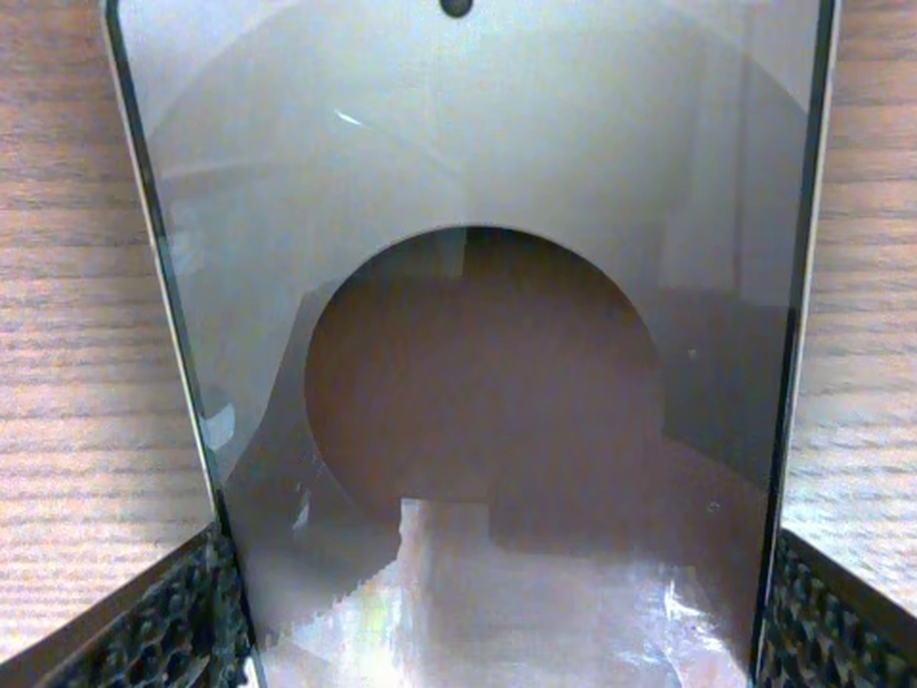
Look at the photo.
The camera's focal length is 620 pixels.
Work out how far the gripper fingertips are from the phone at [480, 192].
About 2.2in.
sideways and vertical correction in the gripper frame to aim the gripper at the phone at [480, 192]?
Left 0.1in, then up 2.2in.
